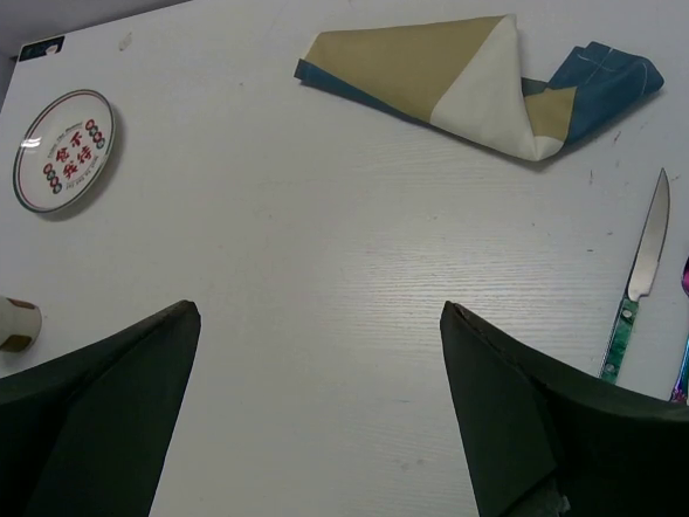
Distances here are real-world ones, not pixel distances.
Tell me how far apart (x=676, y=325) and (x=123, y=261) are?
0.593m

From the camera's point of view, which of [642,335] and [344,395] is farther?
[344,395]

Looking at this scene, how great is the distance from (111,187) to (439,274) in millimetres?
474

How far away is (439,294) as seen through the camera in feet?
1.411

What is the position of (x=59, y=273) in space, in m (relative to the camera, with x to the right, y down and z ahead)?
(-0.395, 0.020, 0.624)

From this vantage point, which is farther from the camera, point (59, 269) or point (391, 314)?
point (59, 269)

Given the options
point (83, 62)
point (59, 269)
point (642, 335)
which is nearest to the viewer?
point (642, 335)

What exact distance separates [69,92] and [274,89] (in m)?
0.379

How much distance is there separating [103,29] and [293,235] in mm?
552

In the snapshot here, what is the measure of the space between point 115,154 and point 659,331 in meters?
0.679

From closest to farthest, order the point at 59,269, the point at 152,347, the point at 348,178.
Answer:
1. the point at 152,347
2. the point at 348,178
3. the point at 59,269

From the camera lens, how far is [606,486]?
61 millimetres

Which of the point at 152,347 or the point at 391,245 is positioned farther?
the point at 391,245

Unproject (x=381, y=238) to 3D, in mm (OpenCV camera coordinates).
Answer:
(38, -21, 466)

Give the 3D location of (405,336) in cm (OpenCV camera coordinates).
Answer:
(5.7, 7.3, 43.0)

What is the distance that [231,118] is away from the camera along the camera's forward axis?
58.8 centimetres

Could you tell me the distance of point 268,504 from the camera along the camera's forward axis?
1.414 ft

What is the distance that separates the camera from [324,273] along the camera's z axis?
1.569 ft

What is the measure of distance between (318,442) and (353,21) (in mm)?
485

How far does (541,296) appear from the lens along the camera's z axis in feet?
1.308

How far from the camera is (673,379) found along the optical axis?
0.348 m

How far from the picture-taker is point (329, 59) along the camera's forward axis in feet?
1.711

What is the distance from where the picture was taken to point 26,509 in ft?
0.228
